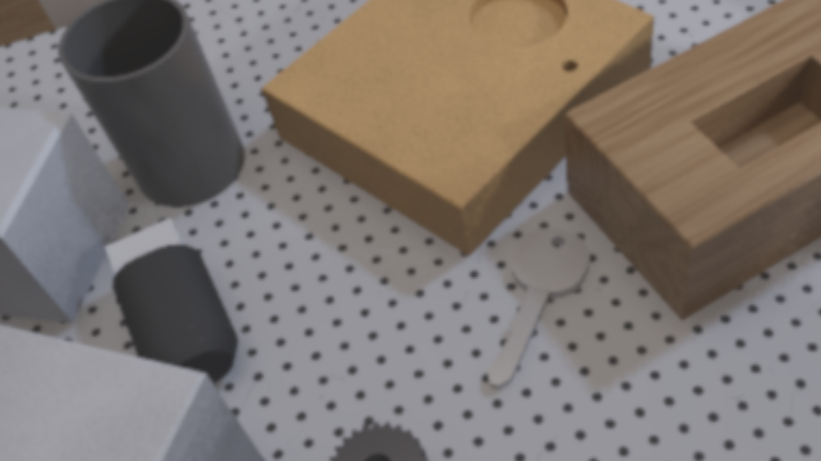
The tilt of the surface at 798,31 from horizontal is 0 deg.
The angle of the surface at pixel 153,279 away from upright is 89 deg.
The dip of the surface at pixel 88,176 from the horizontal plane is 90 deg.
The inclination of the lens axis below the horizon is 52 deg.
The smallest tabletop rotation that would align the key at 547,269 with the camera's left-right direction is 65 deg.
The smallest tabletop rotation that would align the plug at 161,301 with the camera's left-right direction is 65 deg.
